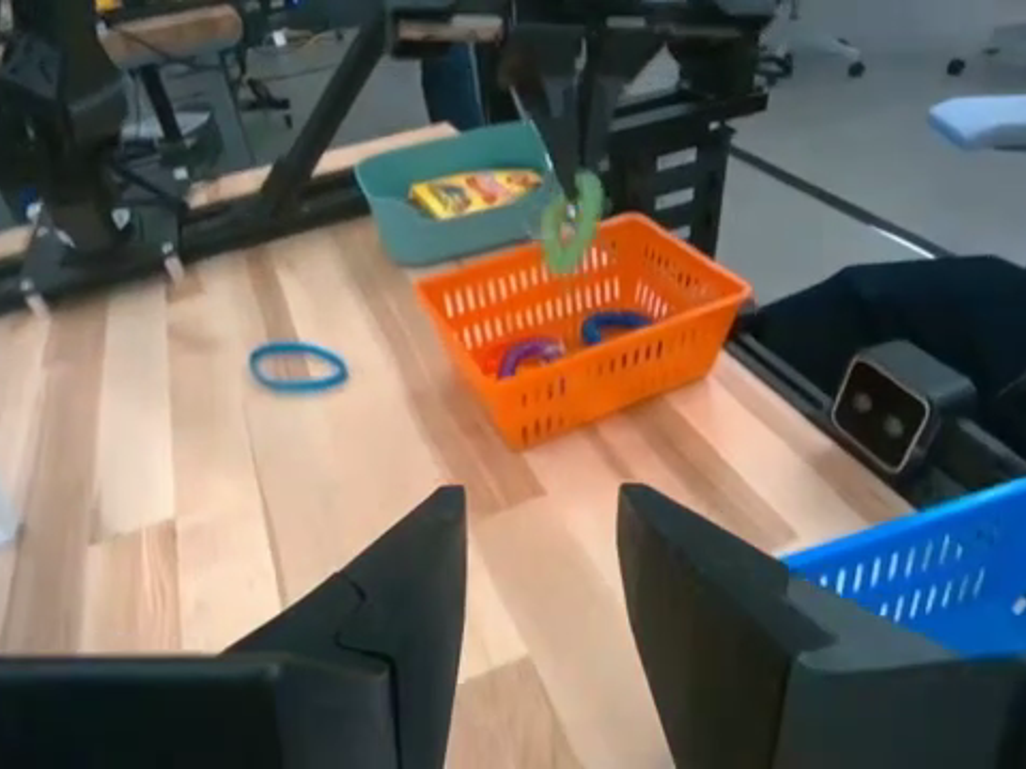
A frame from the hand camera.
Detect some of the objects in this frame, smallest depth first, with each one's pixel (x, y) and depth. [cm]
1. purple ring: [546, 349]; 38.5 cm
2. orange plastic basket: [477, 308]; 41.8 cm
3. blue ring: [593, 330]; 42.9 cm
4. teal plastic bin: [413, 240]; 51.3 cm
5. yellow snack package: [449, 197]; 53.9 cm

